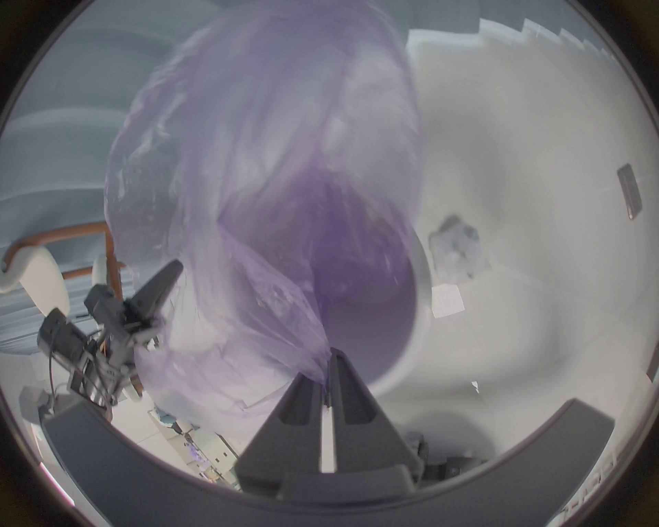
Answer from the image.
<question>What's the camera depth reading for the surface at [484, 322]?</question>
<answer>That's 274 mm.</answer>
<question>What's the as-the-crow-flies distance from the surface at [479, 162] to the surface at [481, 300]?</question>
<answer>About 259 mm apart.</answer>
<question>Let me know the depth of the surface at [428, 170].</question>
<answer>Looks like 279 mm.</answer>
